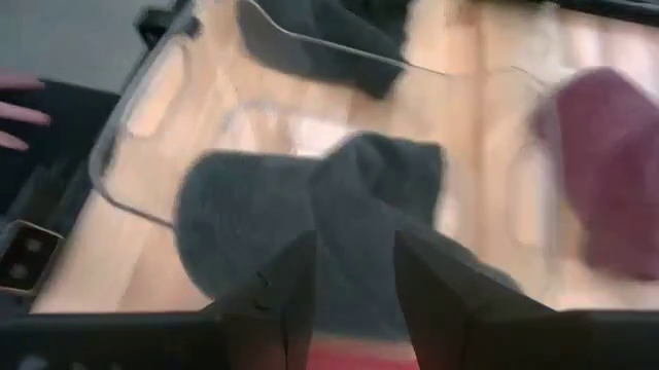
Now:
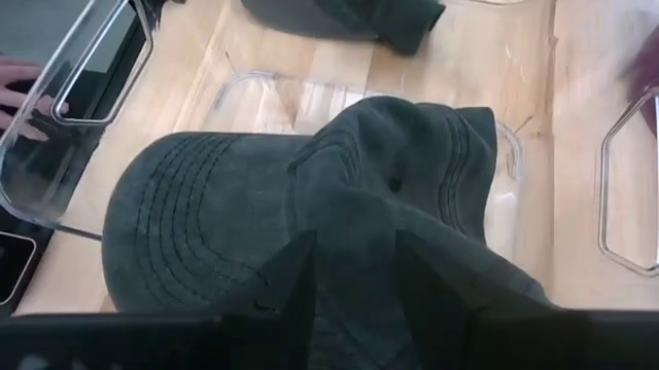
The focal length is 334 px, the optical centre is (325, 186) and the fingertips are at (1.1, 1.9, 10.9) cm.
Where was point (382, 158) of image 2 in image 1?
[368, 176]
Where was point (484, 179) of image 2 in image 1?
[435, 191]
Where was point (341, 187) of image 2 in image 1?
[353, 195]
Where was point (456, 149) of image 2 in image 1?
[418, 172]
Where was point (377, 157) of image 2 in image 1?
[365, 175]
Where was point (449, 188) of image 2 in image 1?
[413, 197]
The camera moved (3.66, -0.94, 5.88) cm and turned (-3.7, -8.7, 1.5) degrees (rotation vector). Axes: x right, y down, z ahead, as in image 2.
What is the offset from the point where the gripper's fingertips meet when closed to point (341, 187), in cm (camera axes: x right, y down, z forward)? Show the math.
Same point in image 1: (353, 195)
Lens distortion: small
Without the rotation = (353, 195) rotated by (3.7, 8.7, -1.5) degrees = (405, 172)
Parallax in x = 405 − 341 = 64 px
Pixels from centre = 405 − 325 = 80 px
Depth = (focal length × move right − pixels from centre × move ahead) ÷ parallax = (334 × 3.66 − 80 × 5.88) ÷ 64 = (1222.44 − 470.4) ÷ 64 = 752.04 ÷ 64 = 11.8 cm
Right of the camera = (x − centre x) × depth ÷ focal length = (341 − 325) × 11.8 ÷ 334 = 0.6 cm
Down from the camera = (y − centre y) × depth ÷ focal length = (187 − 186) × 11.8 ÷ 334 = 0.0 cm
Offset = (right, down, depth) − fingertips = (0.6, 0.0, 11.8) − (1.1, 1.9, 10.9) = (-0.5, -1.9, 0.9) cm
Would the fingertips close on that exact spot? maybe
